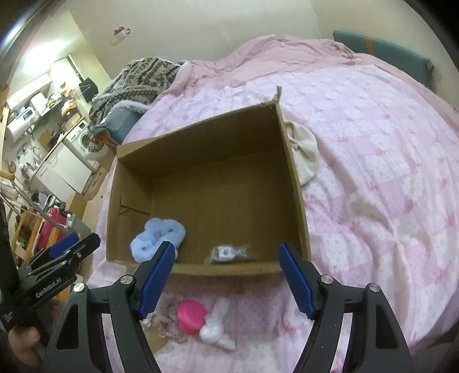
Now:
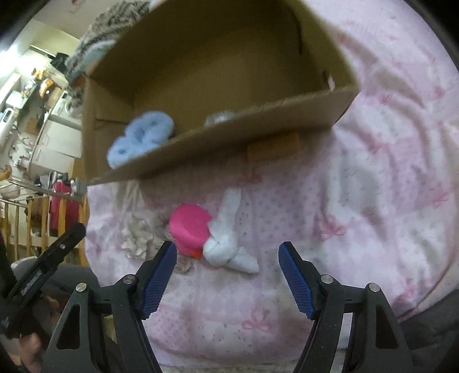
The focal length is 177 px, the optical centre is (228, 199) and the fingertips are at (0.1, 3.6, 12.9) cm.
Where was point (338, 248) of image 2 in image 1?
[288, 340]
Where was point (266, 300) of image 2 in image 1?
[238, 366]
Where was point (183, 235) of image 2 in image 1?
[186, 320]
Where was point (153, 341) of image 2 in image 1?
out of view
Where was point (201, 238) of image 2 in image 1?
[198, 324]
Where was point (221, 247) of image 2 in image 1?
[213, 334]
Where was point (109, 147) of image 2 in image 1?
[133, 239]
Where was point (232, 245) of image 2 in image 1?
[220, 333]
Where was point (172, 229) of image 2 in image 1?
[177, 314]
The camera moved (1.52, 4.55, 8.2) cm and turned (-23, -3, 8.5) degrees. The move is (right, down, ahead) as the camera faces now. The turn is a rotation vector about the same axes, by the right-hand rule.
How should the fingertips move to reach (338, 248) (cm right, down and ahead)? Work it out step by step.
Match in image 1: (288, 340)
Lens distortion: too large to triangulate
Depth by eye: about 11.1 cm
Right of the camera: about 8.4 cm
Down from the camera: about 3.7 cm
From the fingertips = (right, down, depth) - fingertips = (8.4, 3.7, 11.1) - (0.1, 3.6, 12.9) = (8.3, 0.1, -1.8) cm
Between the fingers? no
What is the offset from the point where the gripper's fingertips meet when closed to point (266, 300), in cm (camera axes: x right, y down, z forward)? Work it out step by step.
Match in image 1: (238, 366)
Lens distortion: too large to triangulate
Depth by eye: about 12.4 cm
Right of the camera: about 3.2 cm
Down from the camera: about 8.2 cm
From the fingertips = (right, down, depth) - fingertips = (3.2, 8.2, 12.4) - (0.1, 3.6, 12.9) = (3.1, 4.6, -0.5) cm
Between the fingers? no
